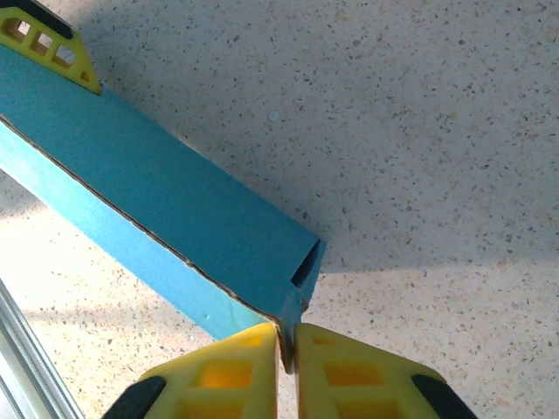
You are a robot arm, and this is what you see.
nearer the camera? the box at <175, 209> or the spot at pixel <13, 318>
The box at <175, 209>.

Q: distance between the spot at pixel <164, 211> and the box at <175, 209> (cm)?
0.7 cm.

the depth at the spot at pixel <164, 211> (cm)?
12.6 cm.

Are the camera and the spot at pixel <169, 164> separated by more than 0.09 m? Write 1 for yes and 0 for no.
1

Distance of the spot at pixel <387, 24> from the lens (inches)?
8.6 in.

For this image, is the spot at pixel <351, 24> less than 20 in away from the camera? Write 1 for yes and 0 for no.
1

